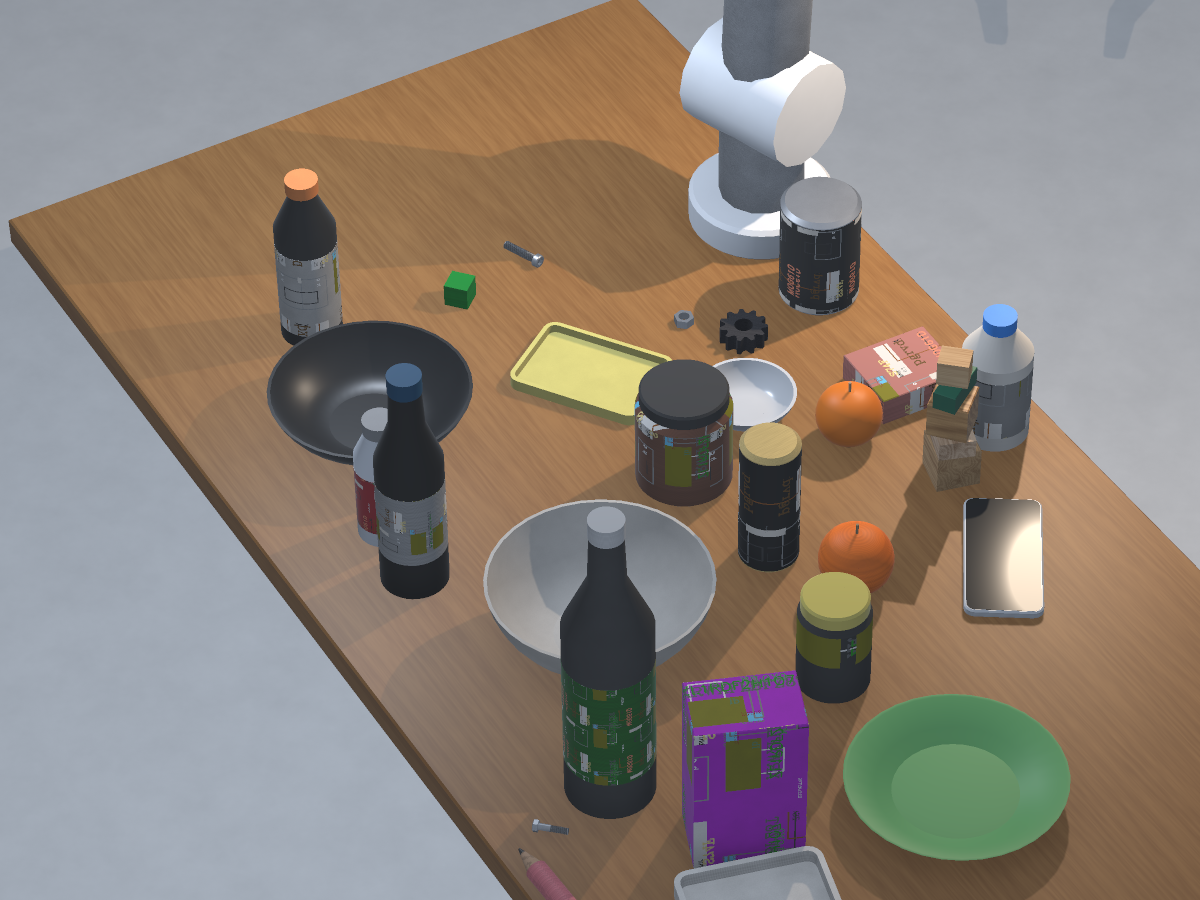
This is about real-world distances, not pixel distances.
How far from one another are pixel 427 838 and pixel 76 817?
0.362m

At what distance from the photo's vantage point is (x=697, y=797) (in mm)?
3522

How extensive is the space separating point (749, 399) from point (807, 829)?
1.696ft

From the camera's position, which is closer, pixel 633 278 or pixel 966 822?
pixel 966 822

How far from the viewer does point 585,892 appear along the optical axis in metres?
3.562

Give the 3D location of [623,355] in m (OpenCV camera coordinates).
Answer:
(0.021, -0.086, 4.032)

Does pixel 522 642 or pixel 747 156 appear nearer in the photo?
pixel 522 642

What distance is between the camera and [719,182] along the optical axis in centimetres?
414.9

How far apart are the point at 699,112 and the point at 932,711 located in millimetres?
684

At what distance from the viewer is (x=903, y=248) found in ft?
17.029

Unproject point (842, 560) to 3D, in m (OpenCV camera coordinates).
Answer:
(0.205, 0.094, 3.767)

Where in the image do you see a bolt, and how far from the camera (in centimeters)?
(525, 254), 412.9 centimeters

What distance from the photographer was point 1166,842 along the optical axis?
359.4 cm

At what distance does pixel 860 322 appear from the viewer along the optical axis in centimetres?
406.6

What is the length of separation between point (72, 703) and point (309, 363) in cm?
81.0

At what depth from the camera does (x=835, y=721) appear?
12.131 feet

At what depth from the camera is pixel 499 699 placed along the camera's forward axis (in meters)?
3.721

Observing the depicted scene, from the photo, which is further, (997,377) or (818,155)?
(818,155)

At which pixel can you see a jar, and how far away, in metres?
(834, 638), 3.653 metres
